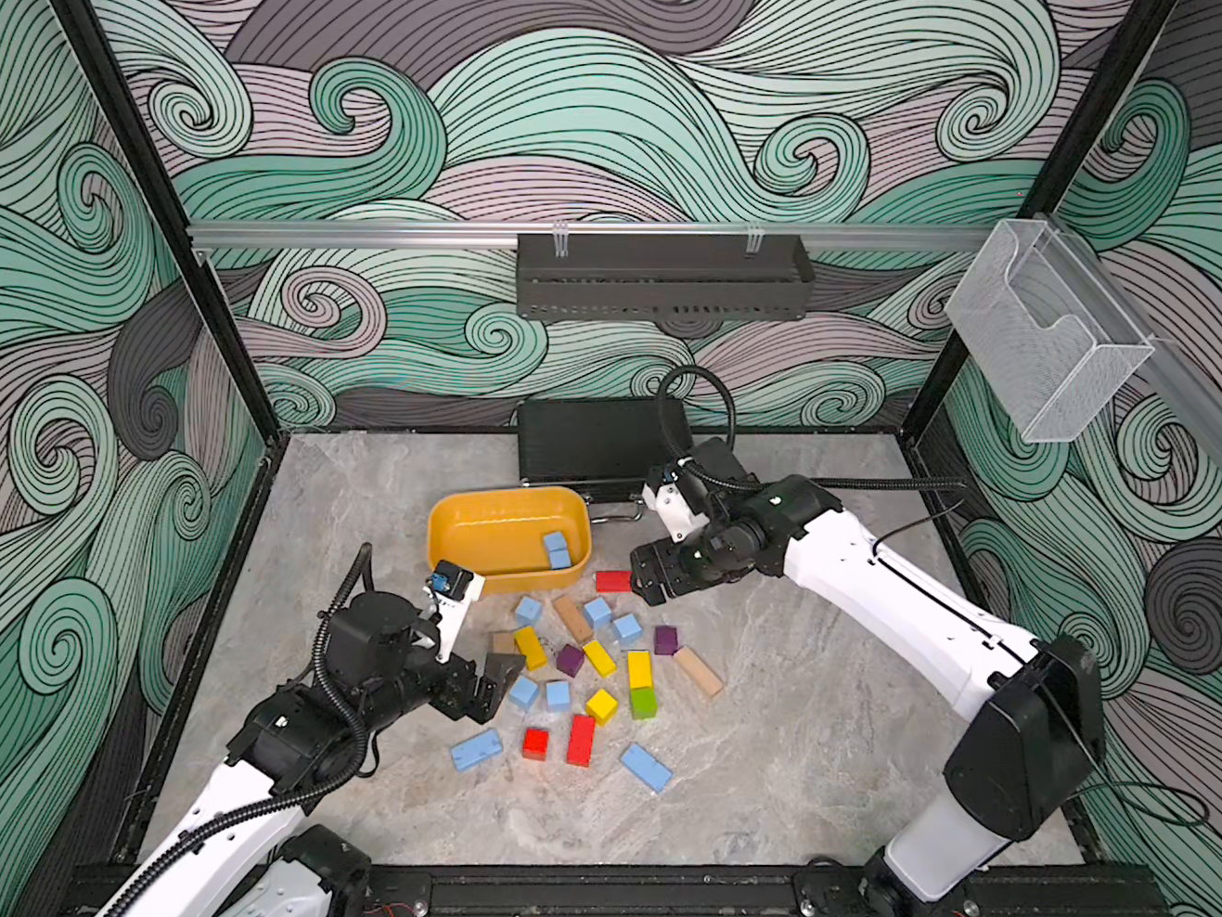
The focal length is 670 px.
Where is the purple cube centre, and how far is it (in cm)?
(569, 658), 93.0 cm
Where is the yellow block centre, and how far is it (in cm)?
(605, 665), 93.8 cm
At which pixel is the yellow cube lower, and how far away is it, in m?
(602, 706), 0.883 m
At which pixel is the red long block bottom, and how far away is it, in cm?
(581, 740), 87.4 cm
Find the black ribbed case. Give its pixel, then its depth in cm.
(596, 415), 120.9 cm
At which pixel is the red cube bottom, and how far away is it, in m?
(533, 742), 0.859 m
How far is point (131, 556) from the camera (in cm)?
88.6
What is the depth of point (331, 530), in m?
1.092
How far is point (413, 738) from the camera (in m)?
0.879
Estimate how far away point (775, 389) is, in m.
1.220
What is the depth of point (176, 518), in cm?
98.8
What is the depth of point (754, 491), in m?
0.649
